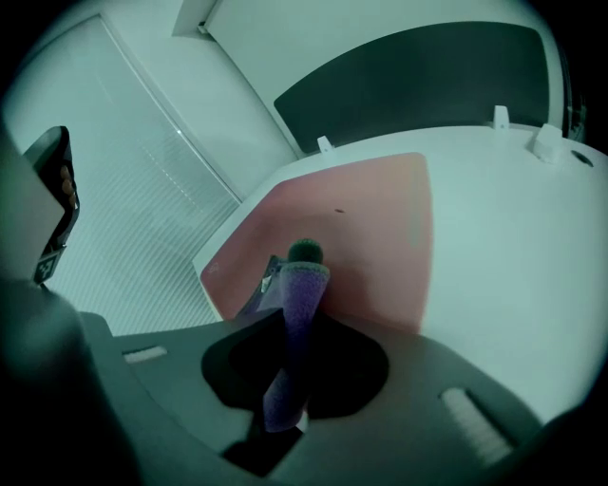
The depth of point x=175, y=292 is 50.4 cm.
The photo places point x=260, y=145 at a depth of 64.5 cm.
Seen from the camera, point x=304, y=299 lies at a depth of 9.0 cm.
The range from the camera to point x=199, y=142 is 46.4 cm.
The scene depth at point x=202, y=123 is 44.7 cm.
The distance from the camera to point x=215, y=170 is 54.1 cm.
